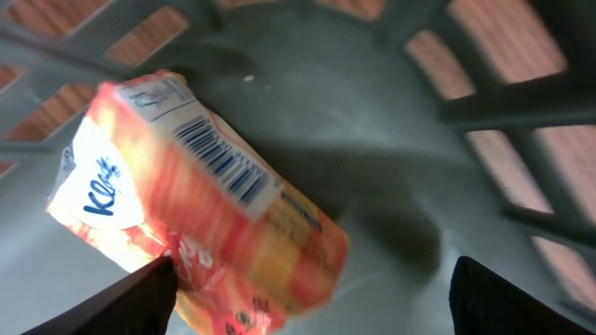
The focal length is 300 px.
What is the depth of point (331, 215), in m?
0.110
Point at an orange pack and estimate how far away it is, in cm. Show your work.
Position in the image: (170, 191)
Edge pixels: (83, 120), (316, 305)
Size in pixels = sqrt((316 - 83)^2 + (305 - 120)^2) = 298 px
True size: about 8.1 cm
Distance from the camera = focal length * true size / size in pixels = 300 * 8.1 / 298 = 8.2 cm
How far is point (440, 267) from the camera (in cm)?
11.1
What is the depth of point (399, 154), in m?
0.105
